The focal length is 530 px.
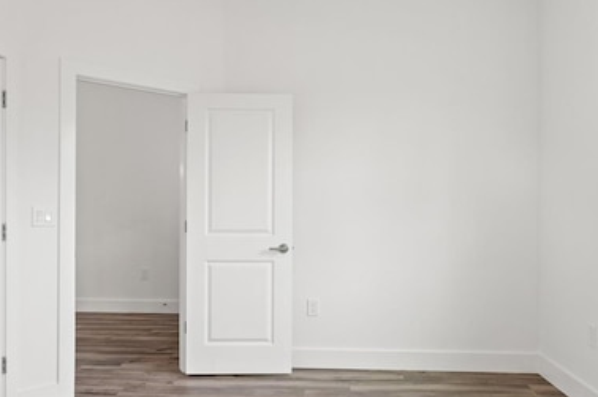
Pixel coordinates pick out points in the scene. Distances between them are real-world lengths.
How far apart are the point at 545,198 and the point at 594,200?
26.6 inches

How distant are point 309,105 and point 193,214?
1.20 metres

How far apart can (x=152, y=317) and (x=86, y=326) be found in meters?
0.72

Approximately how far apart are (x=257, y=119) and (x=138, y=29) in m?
1.01

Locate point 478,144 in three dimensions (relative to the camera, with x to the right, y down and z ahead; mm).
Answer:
(1326, -397, 3910)

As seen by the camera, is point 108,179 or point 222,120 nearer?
point 222,120

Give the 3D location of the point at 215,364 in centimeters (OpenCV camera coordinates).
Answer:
(-60, 119, 376)

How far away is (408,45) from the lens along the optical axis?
3.97 metres

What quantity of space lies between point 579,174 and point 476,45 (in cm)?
125

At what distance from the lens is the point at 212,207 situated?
3.82 m

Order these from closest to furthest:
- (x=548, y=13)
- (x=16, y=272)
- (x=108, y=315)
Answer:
1. (x=16, y=272)
2. (x=548, y=13)
3. (x=108, y=315)

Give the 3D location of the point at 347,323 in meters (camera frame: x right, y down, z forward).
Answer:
(0.36, 0.94, 3.97)

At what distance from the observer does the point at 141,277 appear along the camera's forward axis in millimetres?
6025

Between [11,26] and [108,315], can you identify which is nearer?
[11,26]

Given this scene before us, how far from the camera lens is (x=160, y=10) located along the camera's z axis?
373 centimetres

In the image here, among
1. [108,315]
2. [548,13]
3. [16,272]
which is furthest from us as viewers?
[108,315]

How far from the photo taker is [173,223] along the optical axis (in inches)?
239

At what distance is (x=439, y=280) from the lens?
154 inches

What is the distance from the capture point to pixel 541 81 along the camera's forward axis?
3.83m

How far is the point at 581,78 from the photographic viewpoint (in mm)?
3249

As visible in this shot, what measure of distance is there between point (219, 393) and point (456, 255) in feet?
6.39

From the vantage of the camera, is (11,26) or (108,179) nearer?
(11,26)

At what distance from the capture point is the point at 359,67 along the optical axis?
4.00m
